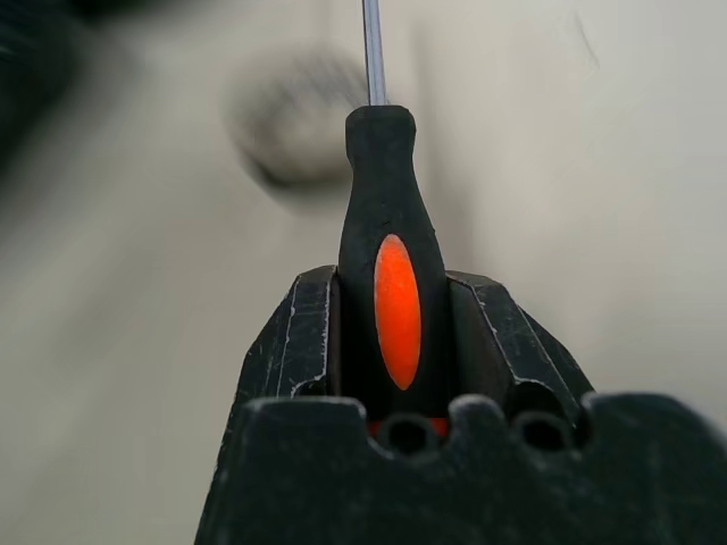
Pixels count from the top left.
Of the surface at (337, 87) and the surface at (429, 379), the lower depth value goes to the surface at (429, 379).
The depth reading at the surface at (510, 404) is 63 mm.
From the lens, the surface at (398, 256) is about 88 mm away.
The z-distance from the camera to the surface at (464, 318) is 81 mm.
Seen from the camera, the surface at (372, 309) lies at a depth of 84 mm.
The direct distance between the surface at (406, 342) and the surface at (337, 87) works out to 120 mm.
